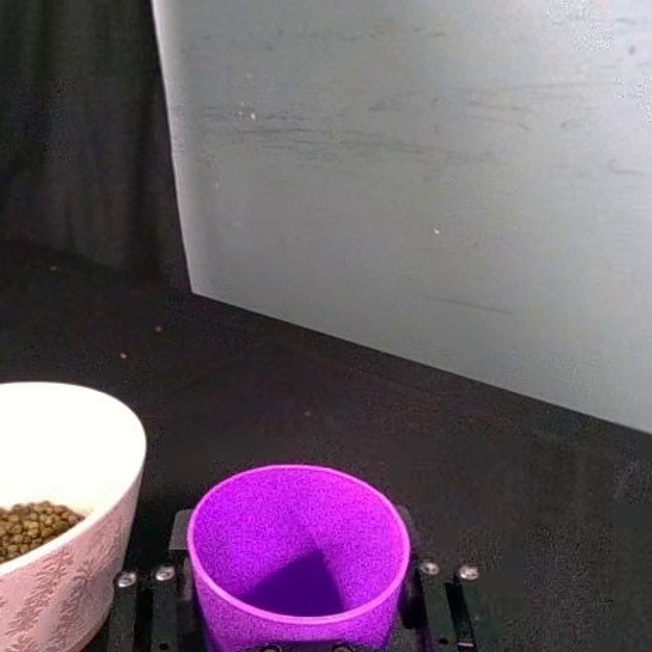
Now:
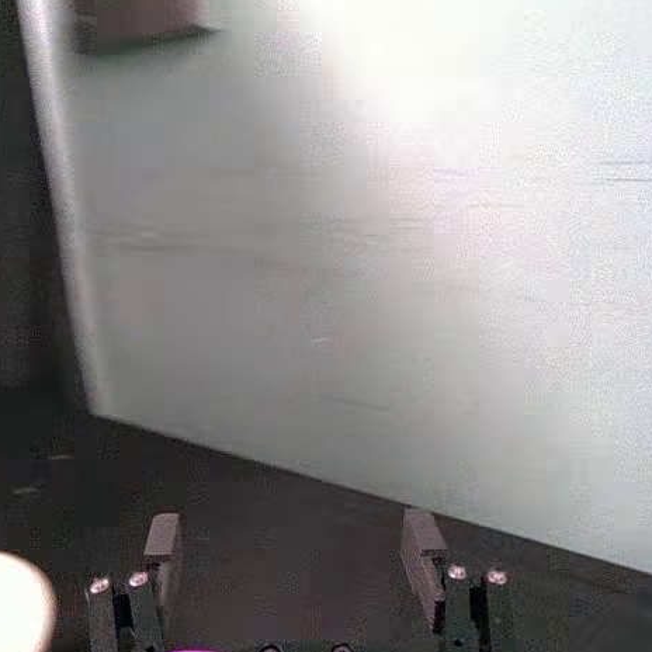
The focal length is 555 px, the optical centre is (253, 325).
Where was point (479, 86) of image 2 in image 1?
out of view
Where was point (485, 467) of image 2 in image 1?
[618, 383]
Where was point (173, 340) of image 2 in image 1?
[275, 232]
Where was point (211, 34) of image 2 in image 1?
out of view
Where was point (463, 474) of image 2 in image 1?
[589, 389]
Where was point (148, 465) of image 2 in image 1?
[250, 340]
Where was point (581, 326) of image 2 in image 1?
out of view
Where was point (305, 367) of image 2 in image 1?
[417, 263]
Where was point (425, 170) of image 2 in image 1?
[592, 24]
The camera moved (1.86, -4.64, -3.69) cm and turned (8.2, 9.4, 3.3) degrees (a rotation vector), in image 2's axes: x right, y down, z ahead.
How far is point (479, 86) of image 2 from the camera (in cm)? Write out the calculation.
Same point in image 1: out of view, so can't triangulate
Depth ≈ 63.2 cm
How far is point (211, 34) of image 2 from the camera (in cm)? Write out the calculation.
Same point in image 1: out of view, so can't triangulate
Depth ≈ 79.3 cm
